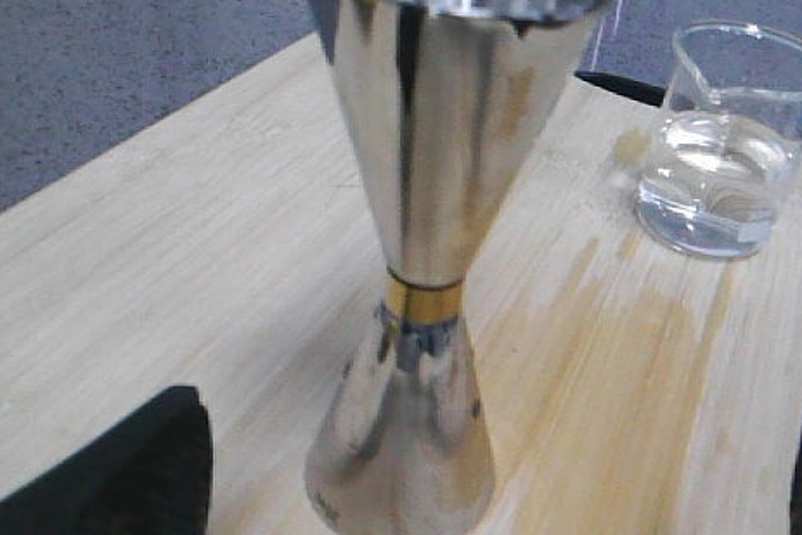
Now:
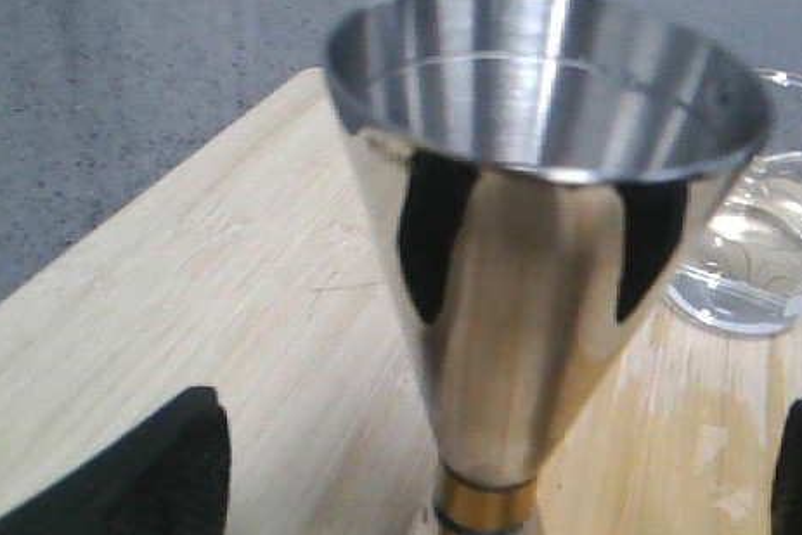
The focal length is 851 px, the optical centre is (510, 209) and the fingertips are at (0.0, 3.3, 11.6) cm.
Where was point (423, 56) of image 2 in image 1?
out of view
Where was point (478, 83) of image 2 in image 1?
out of view
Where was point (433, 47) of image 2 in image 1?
out of view
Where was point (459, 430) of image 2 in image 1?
[397, 236]
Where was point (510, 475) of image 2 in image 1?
[436, 275]
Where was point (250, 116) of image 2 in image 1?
[299, 45]
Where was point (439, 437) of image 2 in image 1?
[383, 243]
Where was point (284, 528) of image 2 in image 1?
[285, 350]
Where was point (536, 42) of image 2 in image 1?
out of view
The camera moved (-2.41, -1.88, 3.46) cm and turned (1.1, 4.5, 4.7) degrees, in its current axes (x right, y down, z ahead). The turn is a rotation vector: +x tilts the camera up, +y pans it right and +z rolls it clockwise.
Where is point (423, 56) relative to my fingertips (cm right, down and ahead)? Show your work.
Same point in image 1: out of view, so can't triangulate
Depth by eye: about 9.7 cm
Right of the camera = (x - centre x) * depth / focal length = (423 - 510) * 9.7 / 851 = -1.0 cm
Down from the camera = (y - centre y) * depth / focal length = (56 - 209) * 9.7 / 851 = -1.7 cm
From the fingertips = (right, down, depth) - fingertips = (-1.0, -1.7, 9.7) - (0.0, 3.3, 11.6) = (-1.0, -5.0, -1.9) cm
Between the fingers? no
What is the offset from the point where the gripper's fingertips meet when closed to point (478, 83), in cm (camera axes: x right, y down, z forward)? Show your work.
Same point in image 1: out of view, so can't triangulate
Depth by eye: about 10.1 cm
Right of the camera = (x - centre x) * depth / focal length = (478 - 510) * 10.1 / 851 = -0.4 cm
Down from the camera = (y - centre y) * depth / focal length = (83 - 209) * 10.1 / 851 = -1.5 cm
From the fingertips = (right, down, depth) - fingertips = (-0.4, -1.5, 10.1) - (0.0, 3.3, 11.6) = (-0.4, -4.8, -1.5) cm
Between the fingers? no
